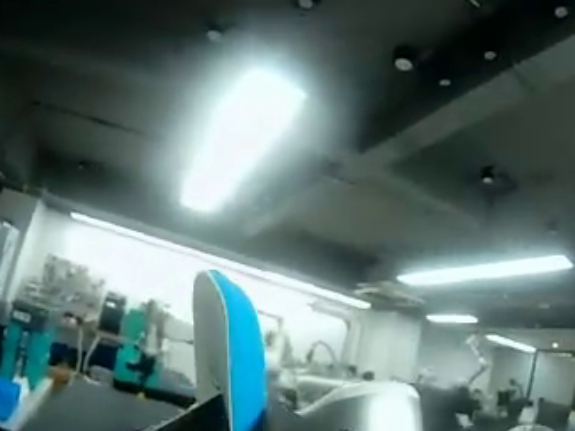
how much further back is point (116, 282) compared to point (361, 36) Answer: About 10.6 ft.
how much further back is point (302, 64) compared to point (456, 2) Answer: About 2.9 ft.
how much further back is point (346, 252) compared to point (126, 93) Answer: About 9.6 ft.
Need depth of point (231, 247) from the camera. Answer: About 19.9 ft.
how far between point (231, 247) and point (126, 93) Answer: About 10.8 ft.
